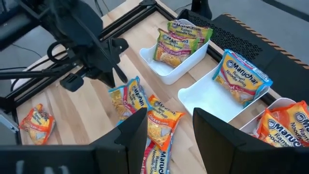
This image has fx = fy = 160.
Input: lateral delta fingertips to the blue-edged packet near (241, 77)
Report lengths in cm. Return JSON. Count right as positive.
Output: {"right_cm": 20.5}
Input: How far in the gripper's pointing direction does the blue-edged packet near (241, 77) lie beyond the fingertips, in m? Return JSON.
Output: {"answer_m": 0.284}
